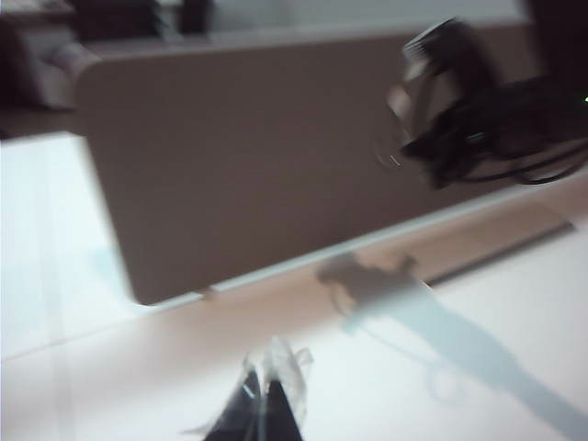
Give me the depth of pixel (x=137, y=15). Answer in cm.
236.9
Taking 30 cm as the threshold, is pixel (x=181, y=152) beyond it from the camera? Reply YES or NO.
YES
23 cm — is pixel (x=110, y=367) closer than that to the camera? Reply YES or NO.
NO
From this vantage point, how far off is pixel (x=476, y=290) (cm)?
65.1
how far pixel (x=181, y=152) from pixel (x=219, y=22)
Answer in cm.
329.1
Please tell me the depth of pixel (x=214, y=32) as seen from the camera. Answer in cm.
337.7
